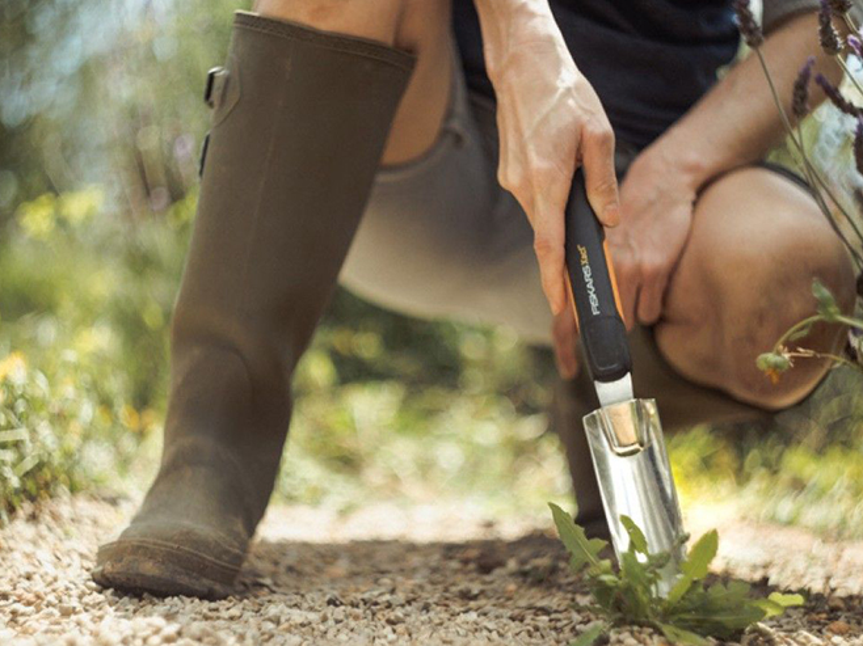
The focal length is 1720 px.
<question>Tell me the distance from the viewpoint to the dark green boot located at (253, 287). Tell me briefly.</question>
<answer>Estimated at 115 centimetres.</answer>
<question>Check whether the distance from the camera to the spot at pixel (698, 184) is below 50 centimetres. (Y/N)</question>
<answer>N</answer>
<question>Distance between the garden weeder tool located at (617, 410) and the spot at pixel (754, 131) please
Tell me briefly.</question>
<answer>About 32 centimetres.</answer>
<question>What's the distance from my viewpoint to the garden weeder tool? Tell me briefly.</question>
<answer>Approximately 100 centimetres.</answer>
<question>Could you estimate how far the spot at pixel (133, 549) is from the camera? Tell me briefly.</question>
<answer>Around 107 centimetres.</answer>
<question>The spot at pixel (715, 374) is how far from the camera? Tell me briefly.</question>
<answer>Around 122 centimetres.</answer>
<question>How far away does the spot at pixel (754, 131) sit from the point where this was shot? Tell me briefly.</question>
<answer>Its depth is about 122 centimetres.</answer>
